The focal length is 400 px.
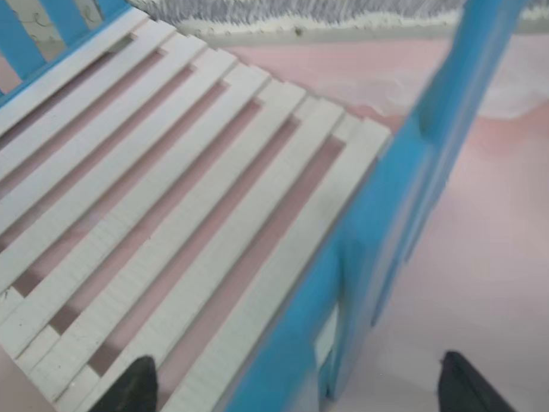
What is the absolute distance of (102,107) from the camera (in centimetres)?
28.8

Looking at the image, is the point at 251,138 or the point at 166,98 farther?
the point at 166,98

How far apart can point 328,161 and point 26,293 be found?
178 mm

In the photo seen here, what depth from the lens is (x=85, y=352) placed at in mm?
204

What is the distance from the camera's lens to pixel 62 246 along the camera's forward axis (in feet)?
0.78

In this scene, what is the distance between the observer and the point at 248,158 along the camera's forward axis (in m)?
0.25

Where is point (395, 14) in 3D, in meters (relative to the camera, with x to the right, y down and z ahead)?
(0.108, -0.159, 0.333)

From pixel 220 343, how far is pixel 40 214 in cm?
13.5

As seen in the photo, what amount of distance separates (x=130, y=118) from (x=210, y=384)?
17.2cm

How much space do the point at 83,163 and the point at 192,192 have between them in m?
0.08

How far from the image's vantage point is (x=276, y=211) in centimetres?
23.4

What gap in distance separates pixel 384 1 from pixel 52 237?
296mm

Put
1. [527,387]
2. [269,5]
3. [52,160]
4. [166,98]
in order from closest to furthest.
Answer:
1. [527,387]
2. [52,160]
3. [166,98]
4. [269,5]

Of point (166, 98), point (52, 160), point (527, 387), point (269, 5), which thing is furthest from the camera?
point (269, 5)

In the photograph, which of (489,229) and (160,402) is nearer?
(160,402)

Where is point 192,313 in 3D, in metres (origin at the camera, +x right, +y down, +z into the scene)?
(-0.040, 0.048, 0.209)

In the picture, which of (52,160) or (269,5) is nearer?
(52,160)

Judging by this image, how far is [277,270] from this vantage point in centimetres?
21.3

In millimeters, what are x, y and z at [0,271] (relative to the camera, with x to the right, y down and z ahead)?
(-146, 31, 228)

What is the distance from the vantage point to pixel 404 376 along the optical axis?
18.7cm

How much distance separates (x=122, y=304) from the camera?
214 millimetres

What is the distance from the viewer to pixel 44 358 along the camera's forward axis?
206mm

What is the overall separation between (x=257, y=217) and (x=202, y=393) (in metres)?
0.08
